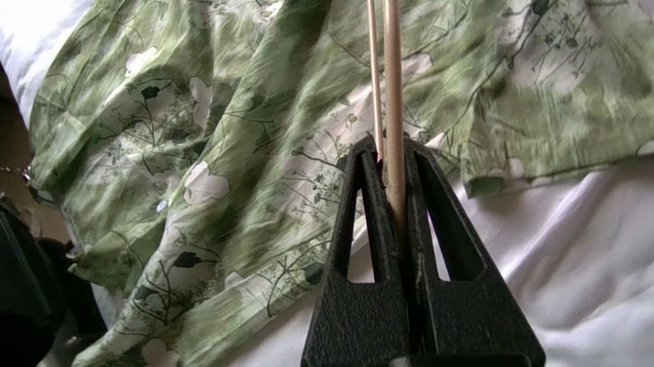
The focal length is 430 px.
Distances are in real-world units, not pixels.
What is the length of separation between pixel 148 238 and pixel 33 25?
1.206 ft

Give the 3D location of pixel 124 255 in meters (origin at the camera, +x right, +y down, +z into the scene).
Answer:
(-0.180, 0.064, 0.394)

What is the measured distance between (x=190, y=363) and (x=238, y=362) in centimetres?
4.3

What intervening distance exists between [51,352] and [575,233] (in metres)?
0.478

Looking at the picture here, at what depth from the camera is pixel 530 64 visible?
307 millimetres

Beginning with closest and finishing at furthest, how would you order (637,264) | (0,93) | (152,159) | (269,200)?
(637,264) → (269,200) → (152,159) → (0,93)

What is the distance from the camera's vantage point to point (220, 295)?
0.363m

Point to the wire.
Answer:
(391, 60)

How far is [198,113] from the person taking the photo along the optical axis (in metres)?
0.423

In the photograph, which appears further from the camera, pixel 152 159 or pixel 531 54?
pixel 152 159

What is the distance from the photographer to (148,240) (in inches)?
15.51

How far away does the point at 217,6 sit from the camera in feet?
1.476

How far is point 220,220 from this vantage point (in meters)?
0.374

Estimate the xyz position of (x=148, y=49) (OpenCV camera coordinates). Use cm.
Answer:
(-19.2, -14.5, 46.6)

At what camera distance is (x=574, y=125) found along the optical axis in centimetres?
28.5

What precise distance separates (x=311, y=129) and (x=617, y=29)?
0.244m

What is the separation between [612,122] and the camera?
0.270 meters

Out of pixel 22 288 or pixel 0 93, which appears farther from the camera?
pixel 0 93

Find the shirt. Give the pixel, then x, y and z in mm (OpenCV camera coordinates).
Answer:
(251, 93), at (-66, -79, 377)
